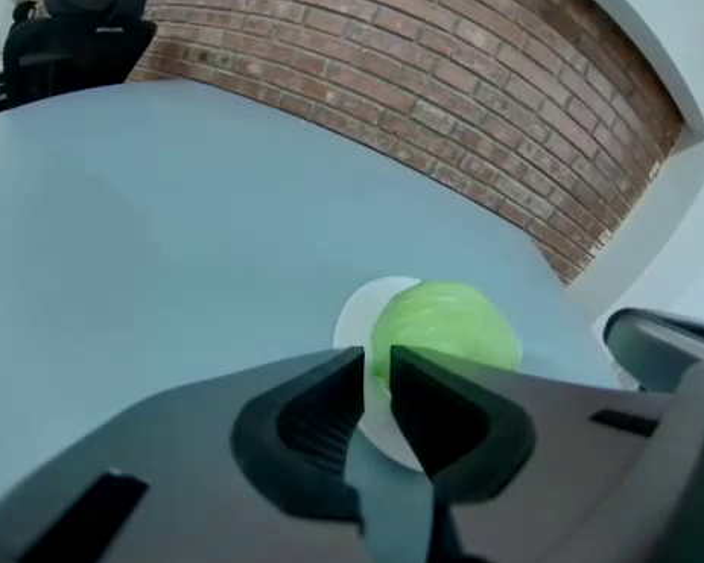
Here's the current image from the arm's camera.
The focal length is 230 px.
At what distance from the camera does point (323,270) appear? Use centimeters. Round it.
About 19 centimeters
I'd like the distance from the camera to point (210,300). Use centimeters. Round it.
About 14 centimeters
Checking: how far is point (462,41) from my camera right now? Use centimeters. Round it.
About 31 centimeters
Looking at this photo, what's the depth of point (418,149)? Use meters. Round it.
About 0.51 meters
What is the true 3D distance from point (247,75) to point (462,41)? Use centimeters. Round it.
About 59 centimeters
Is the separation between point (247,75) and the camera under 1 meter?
Yes
